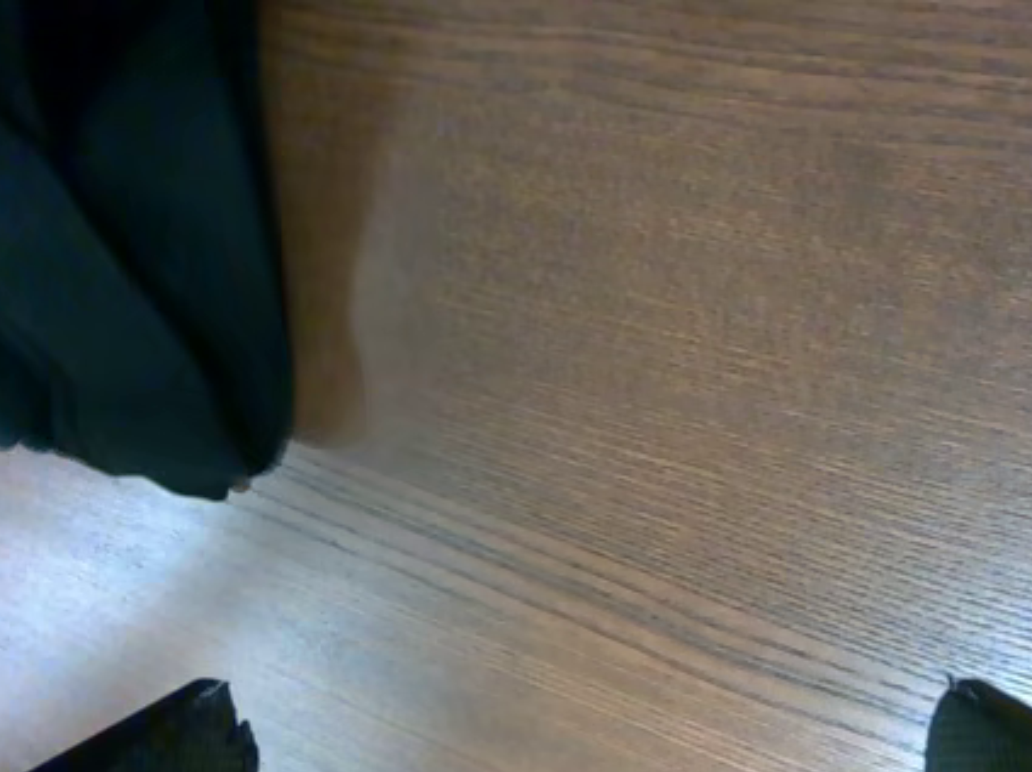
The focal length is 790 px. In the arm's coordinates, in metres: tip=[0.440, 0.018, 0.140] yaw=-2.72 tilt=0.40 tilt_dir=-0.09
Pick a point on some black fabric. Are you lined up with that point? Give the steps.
Black fabric: pixel (49, 241)
Spot straight below the gripper: (766, 444)
Offset right in the picture ≈ -0.228 m
Offset up in the picture ≈ 0.057 m
Picture right, in the arm's axes = (cos(yaw), sin(yaw)) = (cos(-2.72), sin(-2.72)) = (-0.912, -0.409)
Picture up, in the arm's axes = (-sin(yaw), cos(yaw)) = (0.409, -0.912)
Move = offset right × picture right + offset up × picture up = -0.228 × (-0.912, -0.409) + 0.057 × (0.409, -0.912) = (0.231, 0.041) m
Goal = tip + move = (0.440, 0.018) + (0.231, 0.041) = (0.671, 0.059) m
Length of the move = √(0.231² + 0.041²) = 0.235 m
Lined up (within 0.02 m)? 0.235 ≥ 0.02, so no
